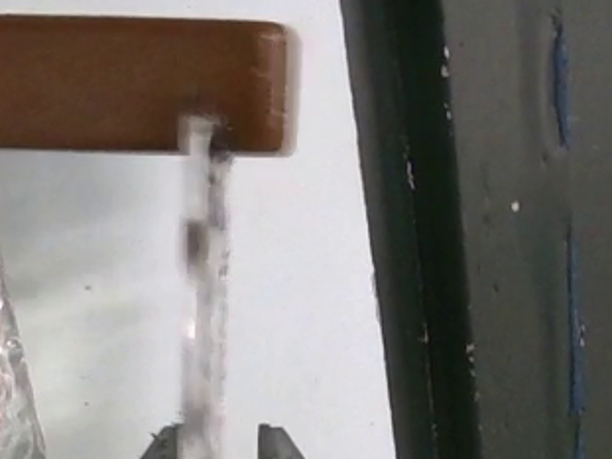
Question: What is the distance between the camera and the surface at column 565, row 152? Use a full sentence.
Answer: The distance from the camera to the surface at column 565, row 152 is 317 millimetres.

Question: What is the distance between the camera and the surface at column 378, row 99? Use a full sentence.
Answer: The distance from the camera to the surface at column 378, row 99 is 272 millimetres.

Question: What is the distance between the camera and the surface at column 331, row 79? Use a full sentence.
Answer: The distance from the camera to the surface at column 331, row 79 is 247 millimetres.

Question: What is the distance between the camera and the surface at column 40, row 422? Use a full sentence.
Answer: The distance from the camera to the surface at column 40, row 422 is 193 millimetres.

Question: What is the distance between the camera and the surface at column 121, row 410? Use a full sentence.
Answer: The distance from the camera to the surface at column 121, row 410 is 208 millimetres.

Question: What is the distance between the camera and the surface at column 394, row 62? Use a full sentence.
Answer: The distance from the camera to the surface at column 394, row 62 is 276 millimetres.

